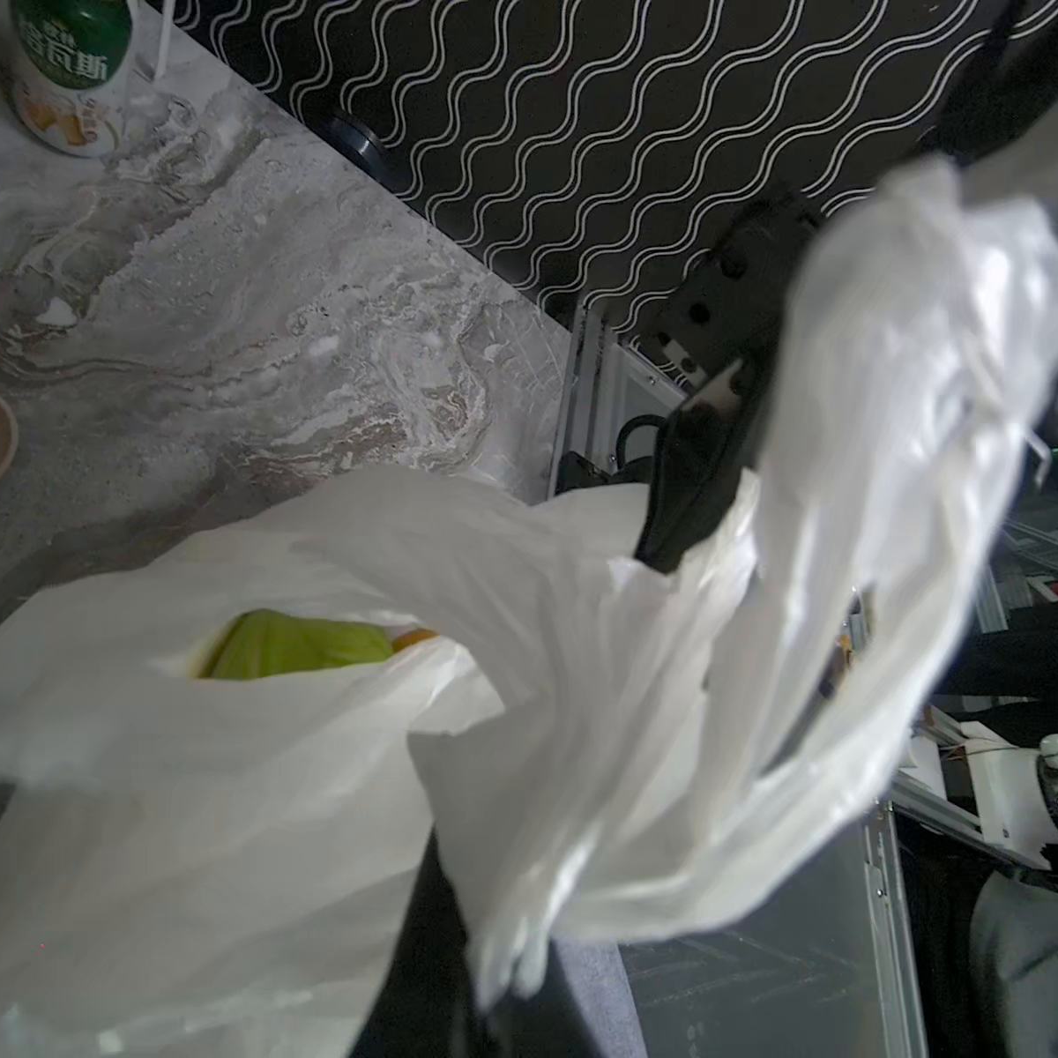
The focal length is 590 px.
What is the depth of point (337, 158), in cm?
56.4
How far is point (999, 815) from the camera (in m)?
0.813
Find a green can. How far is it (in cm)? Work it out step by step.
Pixel: (70, 34)
Edge pixels: (13, 78), (128, 78)
Span in pixels = 128 − 13 = 115 px
True span ≈ 6.9 cm
Depth = focal length × true span / span in pixels = 590 × 6.9 / 115 = 35.4 cm
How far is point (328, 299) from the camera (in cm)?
50.6
